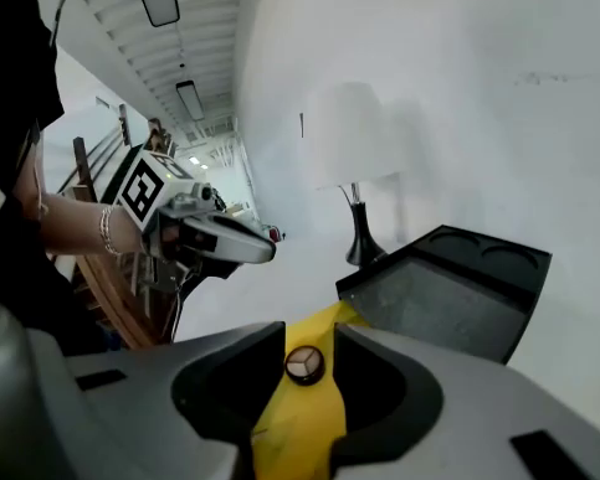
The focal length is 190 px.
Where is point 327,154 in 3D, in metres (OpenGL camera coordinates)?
(0.044, 0.143, -0.289)

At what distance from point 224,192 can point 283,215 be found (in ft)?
12.306

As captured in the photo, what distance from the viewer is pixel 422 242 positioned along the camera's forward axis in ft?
0.913

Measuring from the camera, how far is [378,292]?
0.768 ft

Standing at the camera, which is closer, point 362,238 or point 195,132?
point 362,238

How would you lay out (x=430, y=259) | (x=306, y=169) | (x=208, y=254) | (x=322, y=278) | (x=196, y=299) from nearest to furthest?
1. (x=208, y=254)
2. (x=430, y=259)
3. (x=322, y=278)
4. (x=196, y=299)
5. (x=306, y=169)

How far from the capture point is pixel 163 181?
16.3 cm

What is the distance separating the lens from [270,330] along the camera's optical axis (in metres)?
0.097

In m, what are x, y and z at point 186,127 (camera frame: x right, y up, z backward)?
(-2.580, 2.502, -3.449)

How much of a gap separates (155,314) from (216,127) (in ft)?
13.921

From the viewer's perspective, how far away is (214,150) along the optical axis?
4417mm

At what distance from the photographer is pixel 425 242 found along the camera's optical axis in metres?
0.276

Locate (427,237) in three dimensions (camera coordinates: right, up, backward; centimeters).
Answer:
(22.6, 0.3, -28.7)

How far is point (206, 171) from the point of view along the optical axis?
15.252ft

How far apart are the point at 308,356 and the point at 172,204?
245 mm

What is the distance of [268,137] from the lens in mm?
1363

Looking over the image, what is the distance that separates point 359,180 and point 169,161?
0.273 metres

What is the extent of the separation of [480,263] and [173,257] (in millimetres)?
394

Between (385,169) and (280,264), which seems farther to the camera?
(280,264)

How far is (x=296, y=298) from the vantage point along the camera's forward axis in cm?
37.6

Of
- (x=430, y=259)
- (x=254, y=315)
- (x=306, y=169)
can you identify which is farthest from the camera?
(x=306, y=169)

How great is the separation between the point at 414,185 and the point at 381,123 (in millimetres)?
173

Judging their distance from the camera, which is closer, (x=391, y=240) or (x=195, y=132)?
(x=391, y=240)
